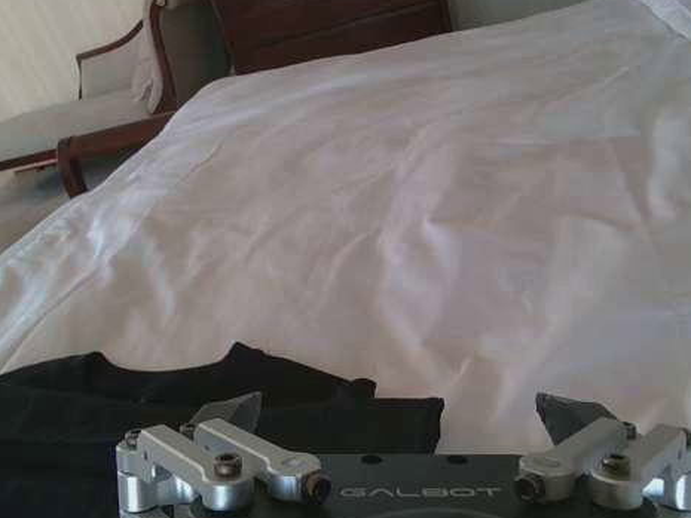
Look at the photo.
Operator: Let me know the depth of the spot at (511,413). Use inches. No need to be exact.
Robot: Roughly 15 in.
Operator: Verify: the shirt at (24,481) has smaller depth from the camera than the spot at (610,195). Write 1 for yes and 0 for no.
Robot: 1
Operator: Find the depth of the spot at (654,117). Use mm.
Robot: Close to 672 mm.
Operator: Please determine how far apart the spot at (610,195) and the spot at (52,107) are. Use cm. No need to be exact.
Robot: The distance is about 396 cm.
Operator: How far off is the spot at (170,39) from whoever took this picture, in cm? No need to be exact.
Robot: About 287 cm.
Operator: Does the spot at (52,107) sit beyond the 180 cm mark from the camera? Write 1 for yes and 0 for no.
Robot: 1
